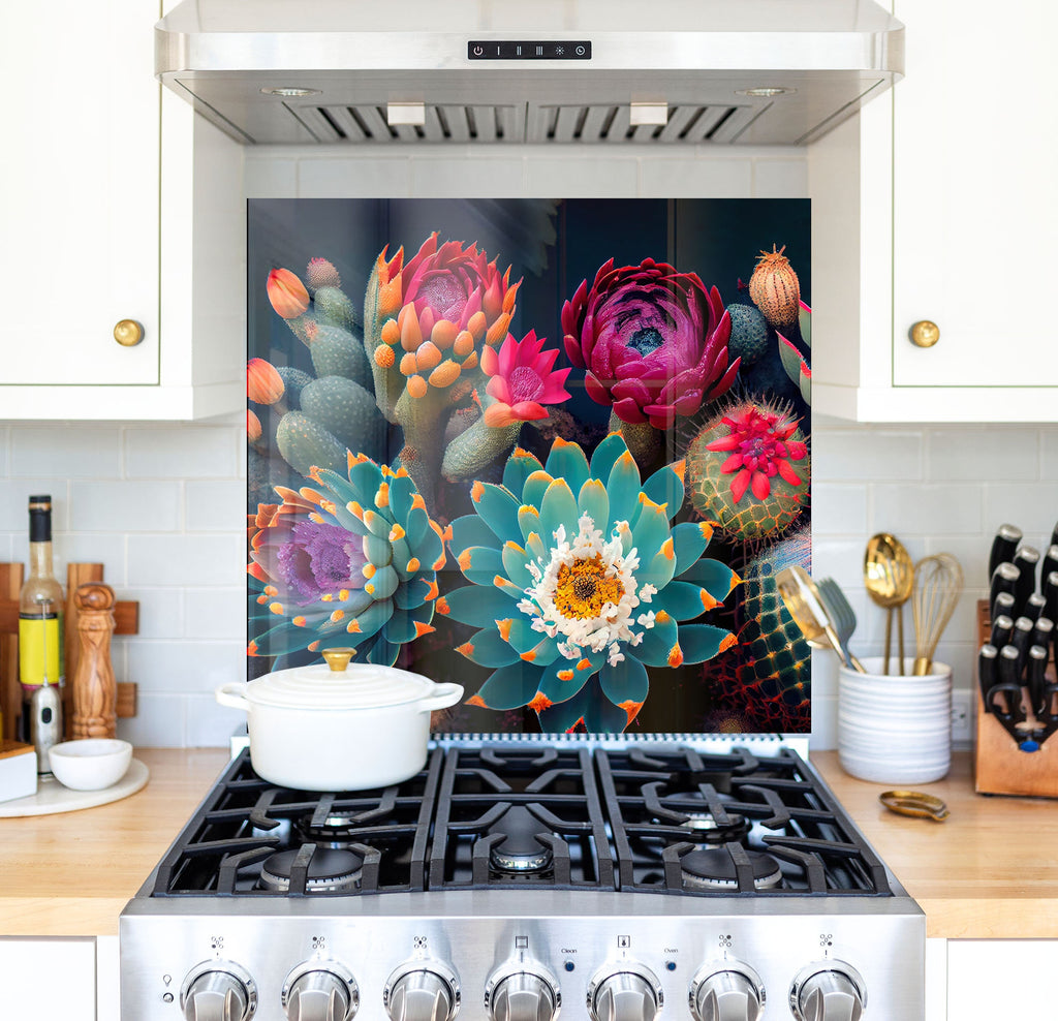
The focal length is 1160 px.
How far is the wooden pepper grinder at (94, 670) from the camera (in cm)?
197.4
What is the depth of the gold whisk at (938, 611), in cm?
205.3
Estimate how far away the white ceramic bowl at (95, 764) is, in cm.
181.4
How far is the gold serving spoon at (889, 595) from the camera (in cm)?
205.5
